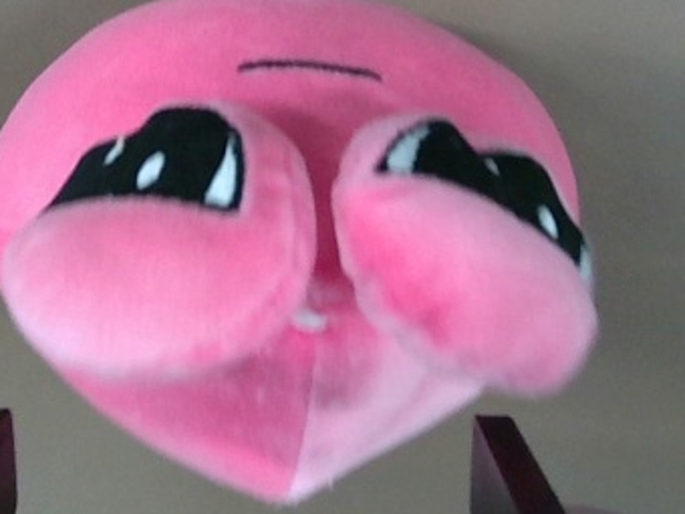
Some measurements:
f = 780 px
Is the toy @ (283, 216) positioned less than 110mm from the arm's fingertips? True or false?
true
